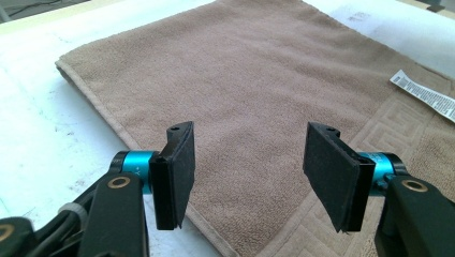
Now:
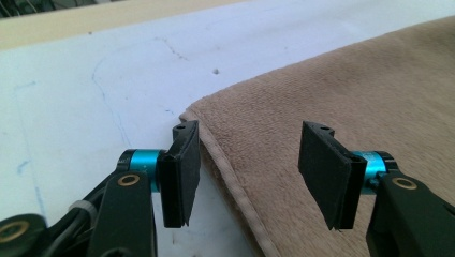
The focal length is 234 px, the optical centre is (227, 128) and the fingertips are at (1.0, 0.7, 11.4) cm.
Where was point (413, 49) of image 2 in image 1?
[233, 7]
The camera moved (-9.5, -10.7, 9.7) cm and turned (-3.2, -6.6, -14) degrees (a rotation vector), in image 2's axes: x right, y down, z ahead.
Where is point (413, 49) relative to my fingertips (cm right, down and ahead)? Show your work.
Match in image 1: (233, 7)
Lens distortion: small
With the camera's turn undone = (233, 7) rotated by (3.2, 6.6, 14) degrees = (293, -4)
Disparity in x = 293 - 413 = -120 px
Pixels from centre = 293 - 227 = 66 px
Depth = (focal length × move right - pixels from centre × move ahead) / disparity = (234 × (-9.5) - 66 × 9.7) / (-120) = (-2223 - 640.2) / (-120) = -2863.2 / (-120) = 23.9 cm
Right of the camera ≈ 19.3 cm
Down from the camera ≈ -8.1 cm
From the fingertips = (right, down, depth) - fingertips = (19.3, -8.1, 23.9) - (1.0, 0.7, 11.4) = (18.3, -8.8, 12.5) cm
Would the fingertips close on that exact spot? no
